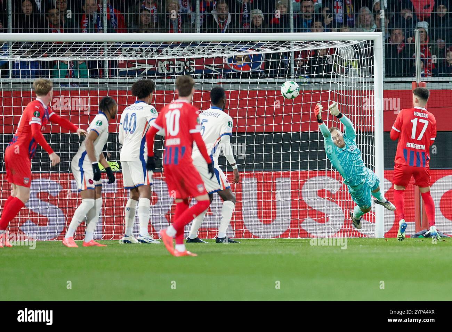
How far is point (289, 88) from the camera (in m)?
8.23
